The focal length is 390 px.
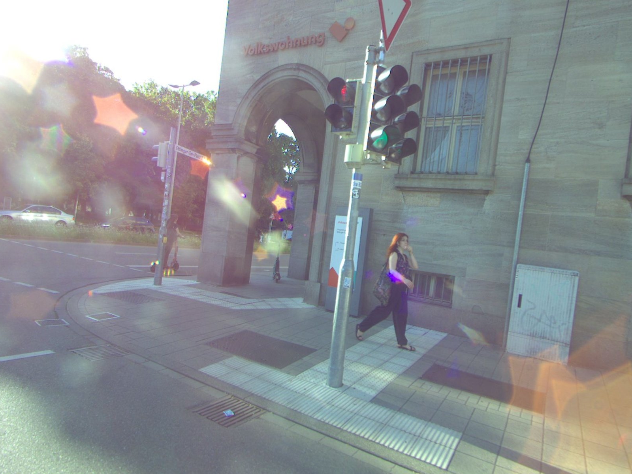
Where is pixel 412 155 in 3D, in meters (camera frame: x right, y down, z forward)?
(1.01, -0.82, 4.08)

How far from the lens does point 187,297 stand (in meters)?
7.74

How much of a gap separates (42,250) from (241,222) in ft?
26.2

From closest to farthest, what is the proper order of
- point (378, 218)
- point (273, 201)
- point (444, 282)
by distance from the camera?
point (444, 282)
point (378, 218)
point (273, 201)

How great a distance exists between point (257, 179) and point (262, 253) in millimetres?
16897

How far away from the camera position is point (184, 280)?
33.6 ft

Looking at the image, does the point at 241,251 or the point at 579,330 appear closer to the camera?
the point at 579,330

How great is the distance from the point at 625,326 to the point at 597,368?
0.69 meters

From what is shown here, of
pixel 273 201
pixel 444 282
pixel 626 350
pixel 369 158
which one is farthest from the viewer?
pixel 273 201

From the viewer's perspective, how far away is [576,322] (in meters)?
5.52

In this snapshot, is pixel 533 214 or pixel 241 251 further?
pixel 241 251

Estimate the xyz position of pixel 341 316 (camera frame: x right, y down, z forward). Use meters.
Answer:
(0.47, 1.41, 7.17)

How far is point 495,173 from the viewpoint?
20.8 ft

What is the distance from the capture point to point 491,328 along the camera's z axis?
621 cm

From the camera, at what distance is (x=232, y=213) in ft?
30.8

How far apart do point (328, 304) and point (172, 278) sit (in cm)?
544

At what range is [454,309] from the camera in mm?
6509

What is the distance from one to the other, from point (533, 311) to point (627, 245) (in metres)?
1.52

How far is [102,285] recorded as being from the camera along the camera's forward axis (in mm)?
8541

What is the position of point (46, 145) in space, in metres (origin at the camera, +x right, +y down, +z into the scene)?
(-22.79, -7.39, 33.36)

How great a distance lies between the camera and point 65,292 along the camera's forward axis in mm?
7439

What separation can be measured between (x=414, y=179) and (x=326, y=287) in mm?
2646

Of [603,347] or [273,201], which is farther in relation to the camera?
[273,201]
